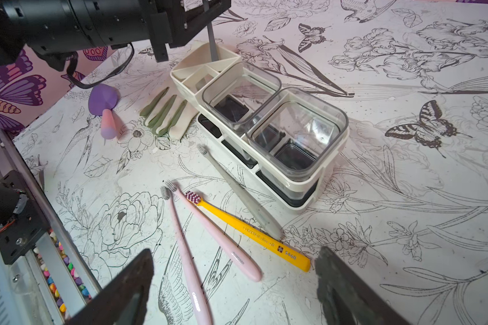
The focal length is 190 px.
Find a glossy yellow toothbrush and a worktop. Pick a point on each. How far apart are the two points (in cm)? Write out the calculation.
Glossy yellow toothbrush: pixel (250, 231), depth ~ 24.5 cm
Worktop: pixel (411, 189), depth ~ 23.4 cm
Gap across the image ~ 20.1 cm
Depth gap = 24.5 - 23.4 = 1.1 cm
Distance = sqrt(gap across the image**2 + depth gap**2) = sqrt(20.1**2 + 1.1**2) = 20.1 cm
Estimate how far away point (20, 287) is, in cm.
28.4
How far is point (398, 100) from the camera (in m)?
0.30
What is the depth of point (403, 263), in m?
0.20
